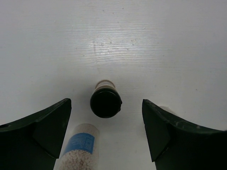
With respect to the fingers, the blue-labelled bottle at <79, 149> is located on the left.
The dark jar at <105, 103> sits 0.031 m from the gripper's fingertips.
